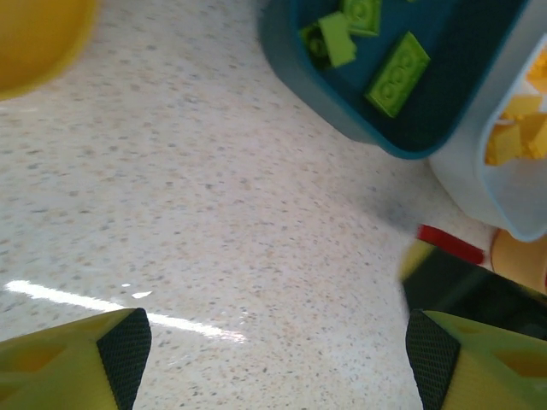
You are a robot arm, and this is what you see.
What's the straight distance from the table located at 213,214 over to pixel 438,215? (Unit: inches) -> ~9.8 inches
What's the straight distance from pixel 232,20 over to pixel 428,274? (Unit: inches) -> ~8.7 inches
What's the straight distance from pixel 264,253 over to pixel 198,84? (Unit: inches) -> ~5.4 inches
